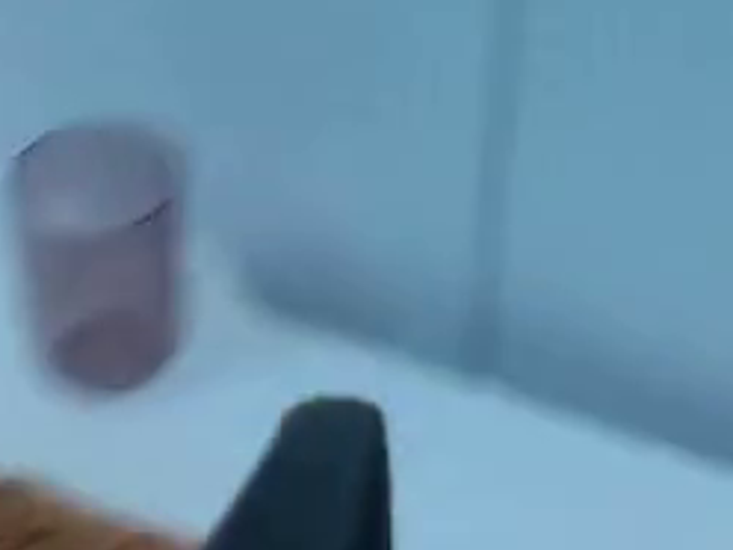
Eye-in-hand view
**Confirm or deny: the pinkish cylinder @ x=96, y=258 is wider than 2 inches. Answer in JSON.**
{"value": true}

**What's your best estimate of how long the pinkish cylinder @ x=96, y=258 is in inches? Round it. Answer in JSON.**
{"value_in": 4}

